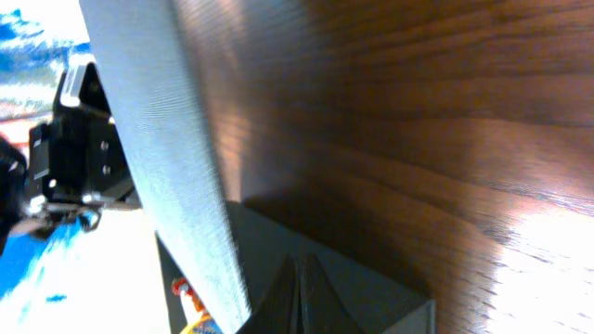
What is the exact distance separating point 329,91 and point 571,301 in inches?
5.17

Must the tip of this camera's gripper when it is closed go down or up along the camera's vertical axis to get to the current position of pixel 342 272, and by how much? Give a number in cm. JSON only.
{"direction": "down", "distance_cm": 2.3}

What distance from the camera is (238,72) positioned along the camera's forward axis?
253 mm

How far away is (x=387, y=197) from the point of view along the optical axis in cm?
14.8

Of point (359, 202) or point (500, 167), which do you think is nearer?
point (500, 167)

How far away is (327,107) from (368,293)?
0.100 m

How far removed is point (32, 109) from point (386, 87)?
118.5 centimetres

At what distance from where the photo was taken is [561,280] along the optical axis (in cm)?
9.6

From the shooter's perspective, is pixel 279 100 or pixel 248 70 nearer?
pixel 279 100

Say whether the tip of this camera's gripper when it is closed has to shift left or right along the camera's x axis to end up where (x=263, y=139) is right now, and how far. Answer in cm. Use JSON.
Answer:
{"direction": "left", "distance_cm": 2.4}

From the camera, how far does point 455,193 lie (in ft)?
0.394

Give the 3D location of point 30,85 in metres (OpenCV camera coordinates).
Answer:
(-0.821, -0.248, 0.927)

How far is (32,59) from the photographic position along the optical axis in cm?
91.9

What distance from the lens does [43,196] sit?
0.216 metres

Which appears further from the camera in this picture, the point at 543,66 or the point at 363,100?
the point at 363,100

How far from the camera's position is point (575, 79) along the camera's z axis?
0.283ft

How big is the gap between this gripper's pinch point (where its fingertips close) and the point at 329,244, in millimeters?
99

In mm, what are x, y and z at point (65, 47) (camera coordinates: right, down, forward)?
(-724, -373, 944)

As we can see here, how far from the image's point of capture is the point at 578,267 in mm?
92

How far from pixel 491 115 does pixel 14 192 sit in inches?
13.71

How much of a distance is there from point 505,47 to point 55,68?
1212mm

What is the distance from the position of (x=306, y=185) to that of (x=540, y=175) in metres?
0.126

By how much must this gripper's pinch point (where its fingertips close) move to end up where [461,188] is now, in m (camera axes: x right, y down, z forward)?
(0.066, -0.026, 0.023)

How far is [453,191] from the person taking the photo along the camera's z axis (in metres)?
0.121

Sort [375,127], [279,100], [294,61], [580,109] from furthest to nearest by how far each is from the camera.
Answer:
[279,100]
[294,61]
[375,127]
[580,109]

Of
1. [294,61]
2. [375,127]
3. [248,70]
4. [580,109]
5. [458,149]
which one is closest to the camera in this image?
[580,109]

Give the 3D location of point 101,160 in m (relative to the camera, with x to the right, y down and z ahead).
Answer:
(-0.160, -0.005, 0.249)
